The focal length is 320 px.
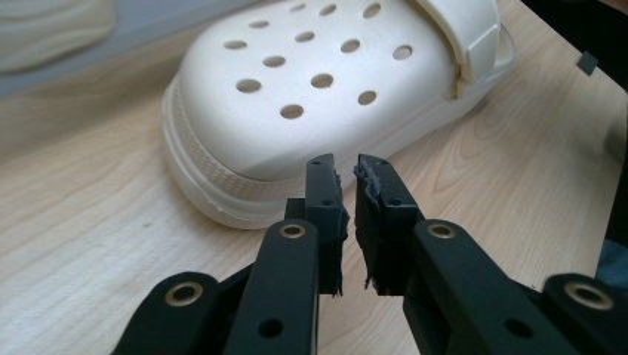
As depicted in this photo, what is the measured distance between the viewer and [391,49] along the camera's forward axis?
14.0cm

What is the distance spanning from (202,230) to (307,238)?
0.105m

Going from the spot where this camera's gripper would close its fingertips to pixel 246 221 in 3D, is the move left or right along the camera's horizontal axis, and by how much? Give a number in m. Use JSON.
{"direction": "left", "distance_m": 0.040}

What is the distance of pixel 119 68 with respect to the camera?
0.181 metres

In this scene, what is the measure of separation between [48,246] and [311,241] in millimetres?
130

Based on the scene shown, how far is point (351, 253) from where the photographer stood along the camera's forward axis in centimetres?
17.7

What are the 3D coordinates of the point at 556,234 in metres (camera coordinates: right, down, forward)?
(0.181, 0.043, 0.239)

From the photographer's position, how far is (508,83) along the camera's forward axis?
0.312 meters

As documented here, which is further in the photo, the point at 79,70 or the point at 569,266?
the point at 569,266

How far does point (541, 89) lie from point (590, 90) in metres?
0.088

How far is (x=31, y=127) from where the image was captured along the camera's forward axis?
0.497ft

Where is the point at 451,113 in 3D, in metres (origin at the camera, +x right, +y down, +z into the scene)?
(0.091, -0.043, 0.212)

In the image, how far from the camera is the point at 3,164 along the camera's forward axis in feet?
0.463

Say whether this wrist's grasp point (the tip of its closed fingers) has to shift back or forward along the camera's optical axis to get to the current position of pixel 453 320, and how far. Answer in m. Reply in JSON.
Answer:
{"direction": "back", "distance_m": 0.058}

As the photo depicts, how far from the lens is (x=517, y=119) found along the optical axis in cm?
28.9

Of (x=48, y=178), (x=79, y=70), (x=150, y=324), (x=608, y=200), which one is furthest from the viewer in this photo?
(x=608, y=200)

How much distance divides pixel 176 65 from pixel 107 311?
0.139 meters

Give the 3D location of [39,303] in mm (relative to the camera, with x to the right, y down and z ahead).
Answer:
(-107, 49, 124)

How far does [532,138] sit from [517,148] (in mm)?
29

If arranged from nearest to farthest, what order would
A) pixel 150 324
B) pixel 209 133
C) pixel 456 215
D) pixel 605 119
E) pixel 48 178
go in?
1. pixel 150 324
2. pixel 209 133
3. pixel 48 178
4. pixel 456 215
5. pixel 605 119

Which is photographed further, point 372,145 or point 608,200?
point 608,200

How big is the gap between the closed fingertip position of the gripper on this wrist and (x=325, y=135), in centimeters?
2.0

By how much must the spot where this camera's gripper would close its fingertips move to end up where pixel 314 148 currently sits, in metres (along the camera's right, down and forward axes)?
(-0.010, -0.013, 0.006)

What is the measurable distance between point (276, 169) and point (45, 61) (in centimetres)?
12.5

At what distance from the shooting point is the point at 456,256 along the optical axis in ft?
0.198

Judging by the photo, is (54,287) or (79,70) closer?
(54,287)

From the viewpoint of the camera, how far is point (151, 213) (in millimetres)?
152
